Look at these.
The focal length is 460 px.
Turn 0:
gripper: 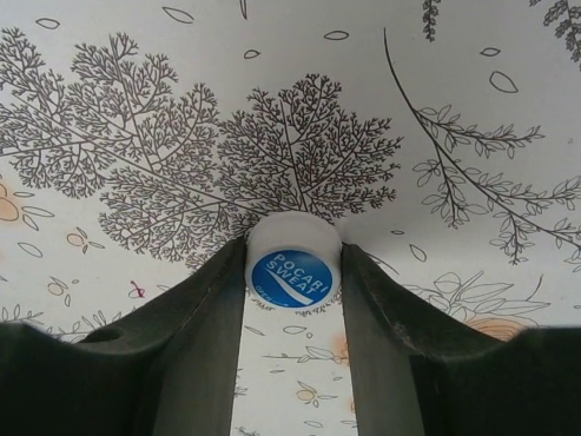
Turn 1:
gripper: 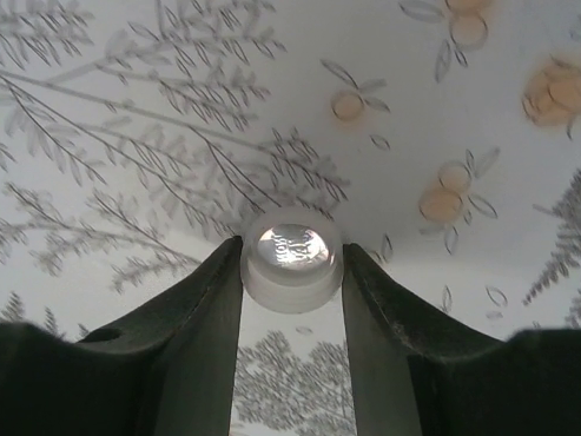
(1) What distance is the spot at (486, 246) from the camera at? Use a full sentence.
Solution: From the lens, the spot at (486, 246) is about 14.8 cm away.
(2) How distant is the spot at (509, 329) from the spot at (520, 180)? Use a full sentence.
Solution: distance from the spot at (520, 180) to the spot at (509, 329) is roughly 5.7 cm
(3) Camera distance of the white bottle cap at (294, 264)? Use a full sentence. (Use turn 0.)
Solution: Relative to the camera, the white bottle cap at (294, 264) sits at a depth of 13.8 cm.
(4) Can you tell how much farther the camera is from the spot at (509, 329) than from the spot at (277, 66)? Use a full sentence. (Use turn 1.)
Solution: The spot at (509, 329) sits deeper in the scene than the spot at (277, 66), by 3.9 cm.
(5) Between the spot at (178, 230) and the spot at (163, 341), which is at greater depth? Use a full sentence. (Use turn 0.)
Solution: Seen from the camera, of the spot at (178, 230) and the spot at (163, 341) the further one is the spot at (178, 230).
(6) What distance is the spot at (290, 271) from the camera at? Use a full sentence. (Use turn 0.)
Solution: The spot at (290, 271) lies at roughly 13.9 cm from the camera.
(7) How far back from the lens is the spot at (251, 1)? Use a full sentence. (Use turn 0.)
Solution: The estimated depth of the spot at (251, 1) from the camera is 10.6 cm.
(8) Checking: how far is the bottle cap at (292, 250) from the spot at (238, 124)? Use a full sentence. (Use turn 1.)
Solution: The vector from the bottle cap at (292, 250) to the spot at (238, 124) has a length of 4.4 cm.
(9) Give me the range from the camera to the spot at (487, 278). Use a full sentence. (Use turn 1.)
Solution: The photo places the spot at (487, 278) at a depth of 15.4 cm.
